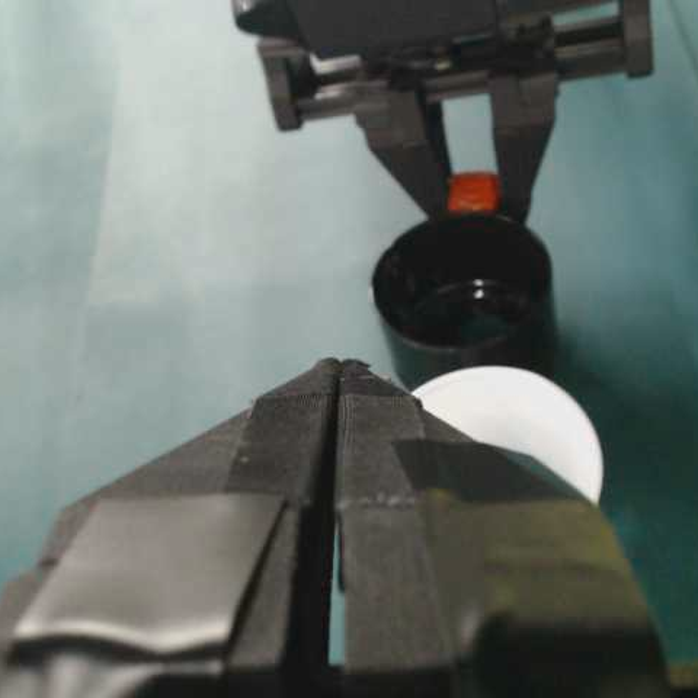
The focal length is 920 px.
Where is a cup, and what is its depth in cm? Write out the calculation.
Location: (528, 429)
Edge pixels: (445, 374), (602, 457)
Apparent size = √((602 - 445)² + (457 - 374)²) = 178 px
Physical size ≈ 6.5 cm
Depth = focal length · physical size / apparent size = 920 · 6.5 / 178 = 33.6 cm
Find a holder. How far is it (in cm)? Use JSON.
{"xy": [463, 298], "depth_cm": 40.4}
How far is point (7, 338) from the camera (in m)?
0.479
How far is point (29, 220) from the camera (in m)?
0.531
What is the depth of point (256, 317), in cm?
45.5
